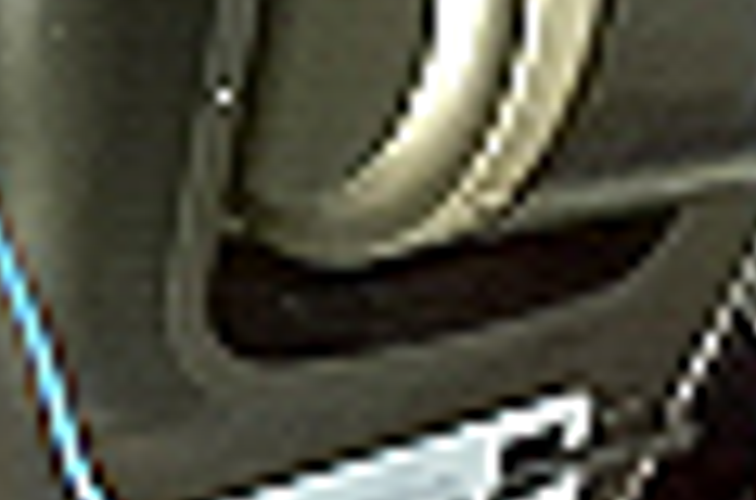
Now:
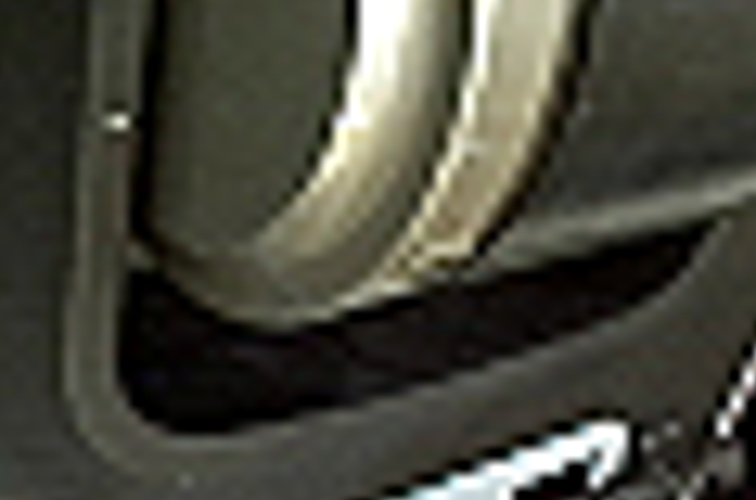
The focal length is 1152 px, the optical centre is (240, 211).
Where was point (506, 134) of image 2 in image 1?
[540, 111]
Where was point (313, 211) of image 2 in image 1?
[383, 169]
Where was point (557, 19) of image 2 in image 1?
[582, 25]
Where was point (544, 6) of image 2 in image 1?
[573, 15]
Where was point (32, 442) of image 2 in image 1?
[127, 365]
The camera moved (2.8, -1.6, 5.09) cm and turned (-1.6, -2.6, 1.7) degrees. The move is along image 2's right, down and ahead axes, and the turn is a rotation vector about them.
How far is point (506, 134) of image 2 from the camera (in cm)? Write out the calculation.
Match in image 1: (540, 111)
Lens distortion: small
Without the rotation = (540, 111) rotated by (1.6, 2.6, -1.7) degrees = (594, 67)
Shift in x = 594 − 506 = 88 px
Pixels from centre = 594 − 240 = 354 px
Depth = (focal length × move right − pixels from centre × move ahead) ÷ shift = (1152 × 2.8 − 354 × 5.09) ÷ 88 = (3225.6 − 1801.86) ÷ 88 = 1423.74 ÷ 88 = 16.2 cm
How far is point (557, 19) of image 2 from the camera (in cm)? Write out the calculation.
Match in image 1: (582, 25)
Lens distortion: small
Without the rotation = (582, 25) rotated by (1.6, 2.6, -1.7) degrees = (635, -22)
Shift in x = 635 − 557 = 78 px
Pixels from centre = 635 − 240 = 395 px
Depth = (focal length × move right − pixels from centre × move ahead) ÷ shift = (1152 × 2.8 − 395 × 5.09) ÷ 78 = (3225.6 − 2010.55) ÷ 78 = 1215.05 ÷ 78 = 15.6 cm
